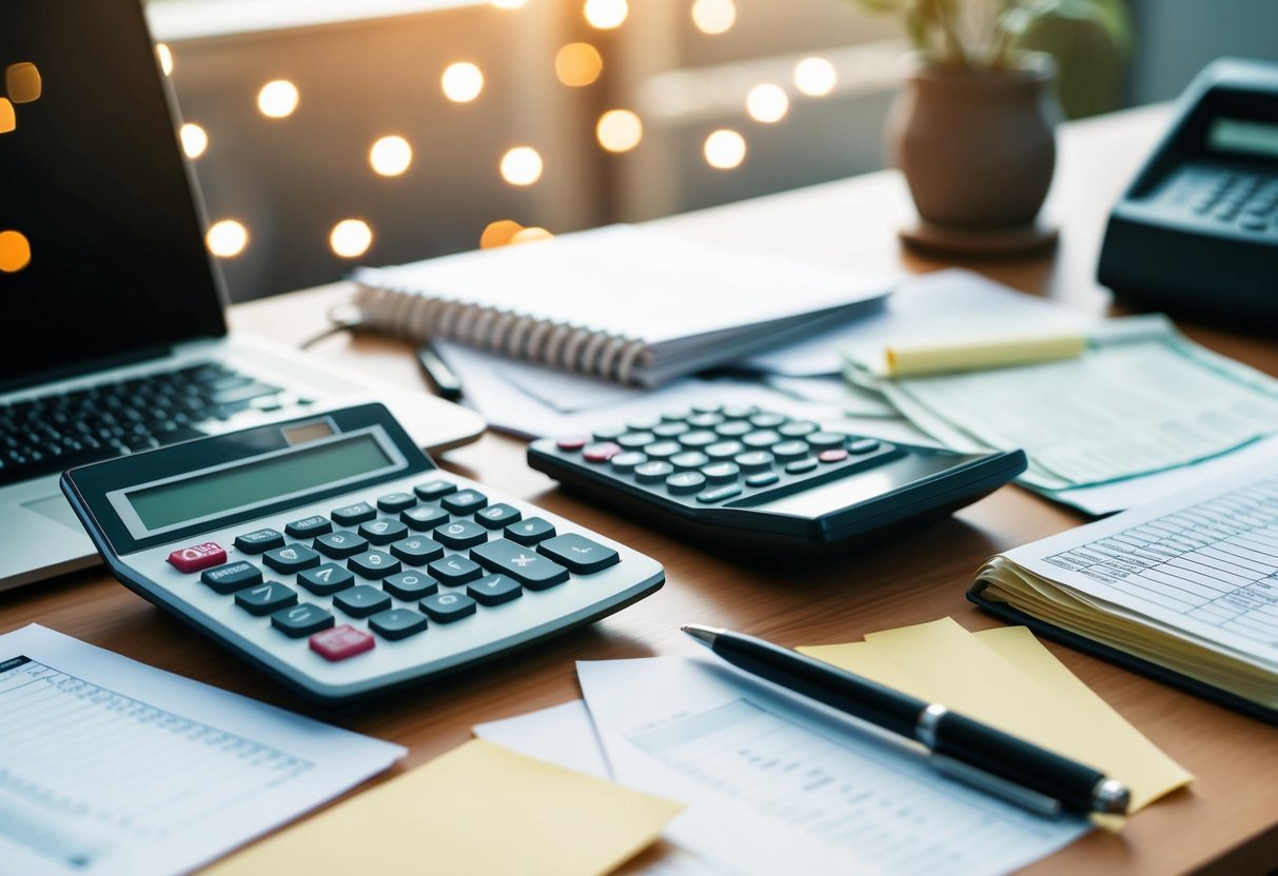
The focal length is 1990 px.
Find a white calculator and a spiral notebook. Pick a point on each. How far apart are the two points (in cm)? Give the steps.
White calculator: pixel (348, 552), depth ≈ 61.4 cm
Spiral notebook: pixel (617, 301), depth ≈ 85.2 cm
Gap across the image ≈ 12.3 cm
Depth gap = 85.2 - 61.4 = 23.8 cm
Total distance = sqrt(gap across the image^2 + depth gap^2) = sqrt(12.3^2 + 23.8^2) = 26.8 cm
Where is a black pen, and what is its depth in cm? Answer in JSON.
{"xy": [928, 728], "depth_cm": 54.7}
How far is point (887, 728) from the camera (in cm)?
55.5
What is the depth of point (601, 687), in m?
0.586
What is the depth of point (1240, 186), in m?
0.897
